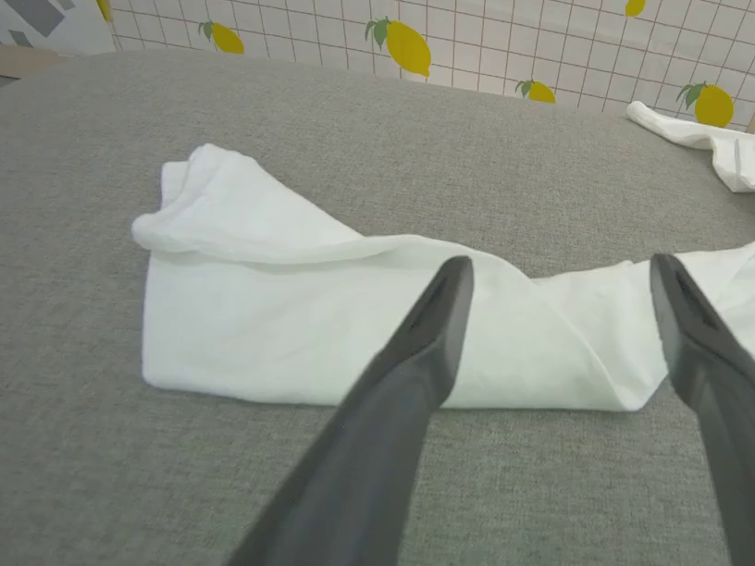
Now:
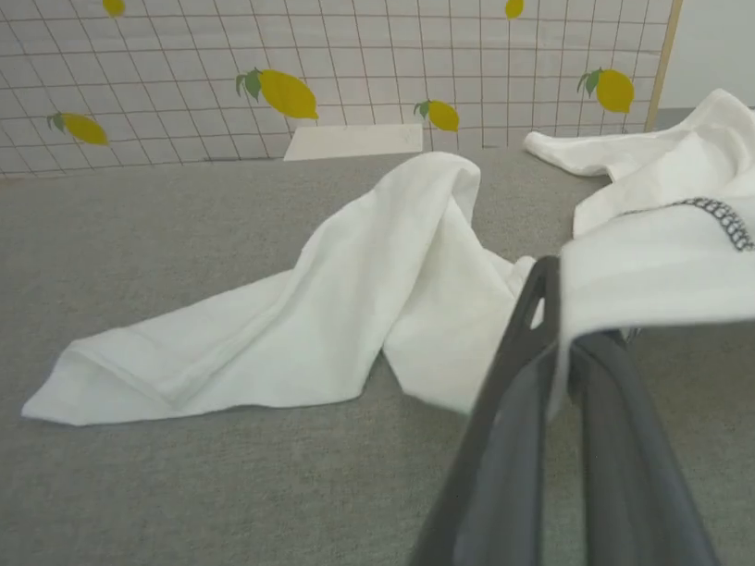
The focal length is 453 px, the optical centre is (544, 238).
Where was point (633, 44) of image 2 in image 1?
[743, 65]
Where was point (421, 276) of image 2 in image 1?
moved
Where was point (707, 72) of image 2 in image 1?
out of view
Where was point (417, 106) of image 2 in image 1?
[520, 84]
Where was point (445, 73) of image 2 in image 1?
[554, 57]
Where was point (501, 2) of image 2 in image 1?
out of view
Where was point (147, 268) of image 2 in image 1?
[275, 120]
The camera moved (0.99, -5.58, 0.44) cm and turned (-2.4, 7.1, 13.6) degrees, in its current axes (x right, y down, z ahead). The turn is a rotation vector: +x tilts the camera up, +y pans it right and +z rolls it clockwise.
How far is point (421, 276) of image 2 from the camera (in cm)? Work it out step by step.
Same point in image 1: it moved, so can't triangulate
Depth by eye ≈ 22.2 cm
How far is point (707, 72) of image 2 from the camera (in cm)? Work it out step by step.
Same point in image 1: out of view, so can't triangulate
Depth by eye ≈ 111.2 cm
